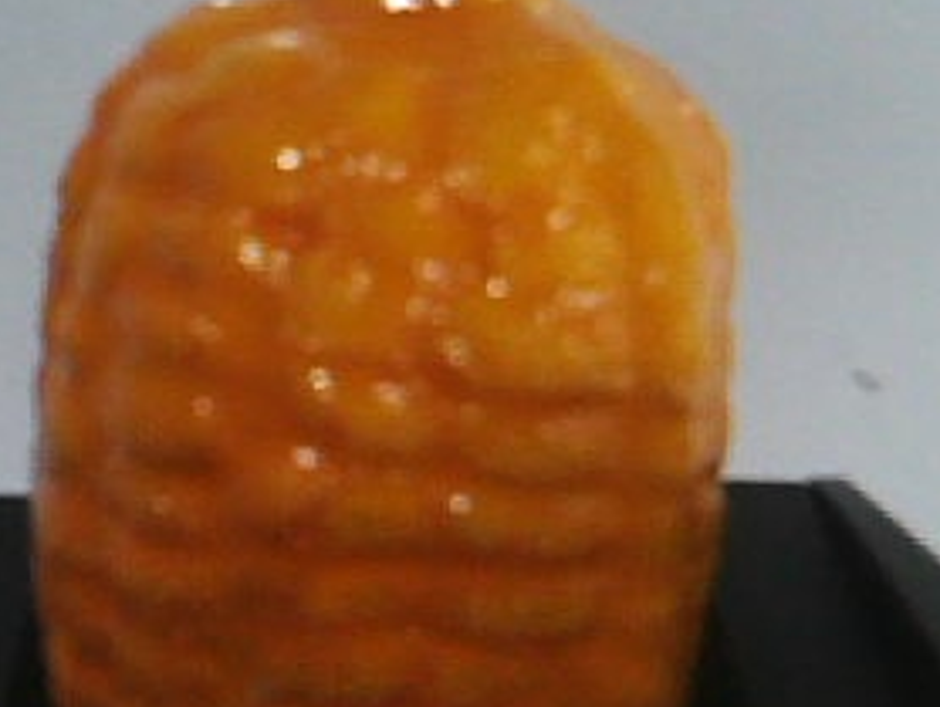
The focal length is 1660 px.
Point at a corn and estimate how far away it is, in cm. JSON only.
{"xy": [387, 390], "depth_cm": 8.4}
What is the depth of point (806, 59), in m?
0.213
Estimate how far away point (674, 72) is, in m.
0.214
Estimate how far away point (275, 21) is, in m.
0.096
